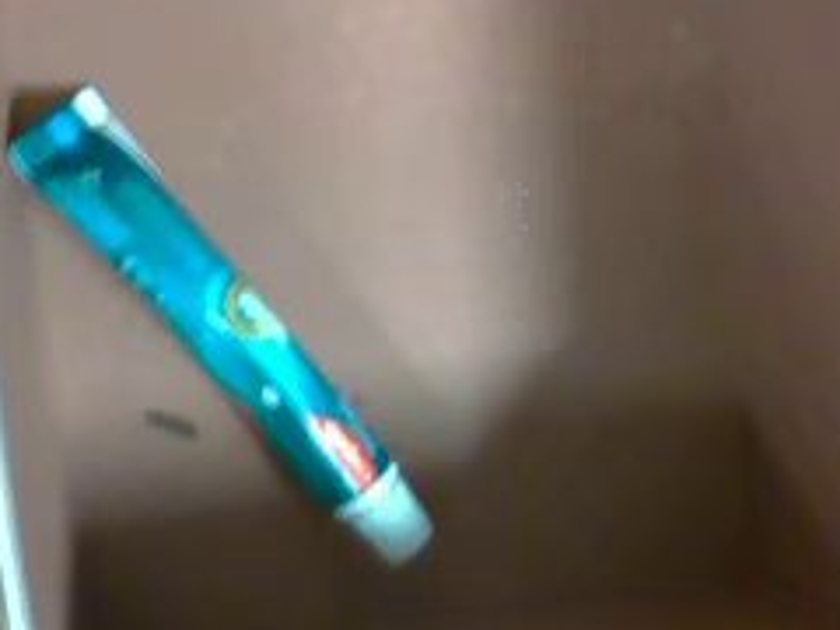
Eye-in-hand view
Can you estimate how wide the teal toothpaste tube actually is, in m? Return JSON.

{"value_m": 0.02}

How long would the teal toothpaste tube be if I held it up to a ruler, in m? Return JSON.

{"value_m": 0.15}

